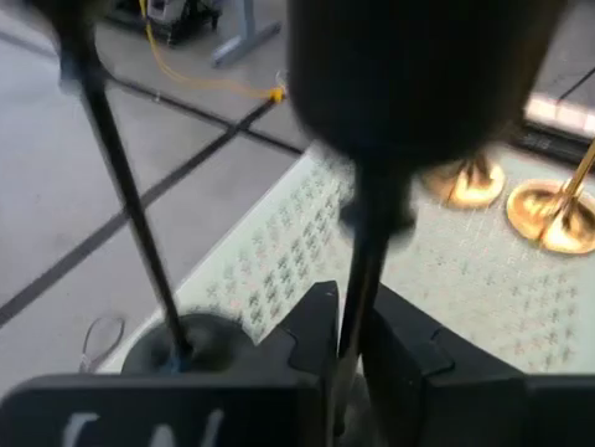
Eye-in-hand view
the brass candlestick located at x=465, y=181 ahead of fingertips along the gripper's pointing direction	193 mm
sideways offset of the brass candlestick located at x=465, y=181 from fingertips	right: 101 mm
